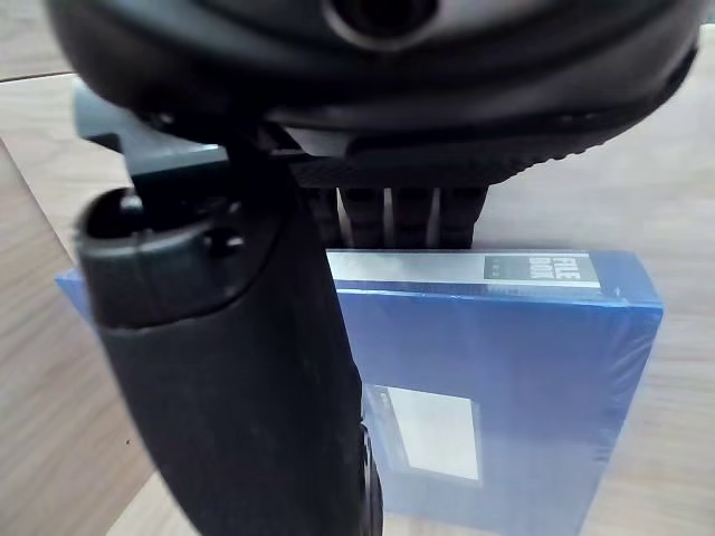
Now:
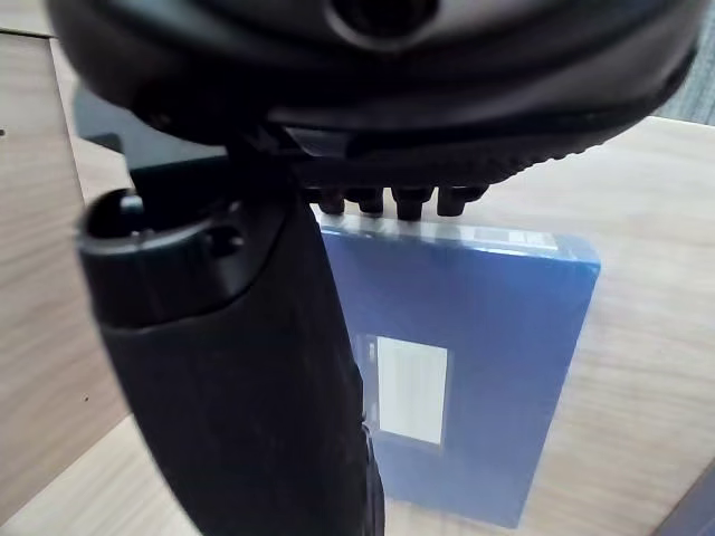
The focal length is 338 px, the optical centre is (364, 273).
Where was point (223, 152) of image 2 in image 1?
on the gripper
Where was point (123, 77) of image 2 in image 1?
on the gripper
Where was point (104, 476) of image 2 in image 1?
[156, 517]
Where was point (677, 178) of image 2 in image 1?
out of view
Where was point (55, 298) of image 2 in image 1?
[65, 357]
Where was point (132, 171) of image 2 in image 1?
on the gripper
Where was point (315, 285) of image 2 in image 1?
on the gripper
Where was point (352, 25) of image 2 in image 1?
on the gripper
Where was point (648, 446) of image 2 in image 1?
out of view
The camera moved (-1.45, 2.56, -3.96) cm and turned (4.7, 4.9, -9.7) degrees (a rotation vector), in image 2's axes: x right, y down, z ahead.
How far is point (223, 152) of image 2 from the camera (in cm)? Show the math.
Match in image 1: it moves with the camera, so can't triangulate
Estimated depth ≈ 4.7 cm
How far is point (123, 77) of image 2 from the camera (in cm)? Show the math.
Match in image 1: it moves with the camera, so can't triangulate
Estimated depth ≈ 4.1 cm
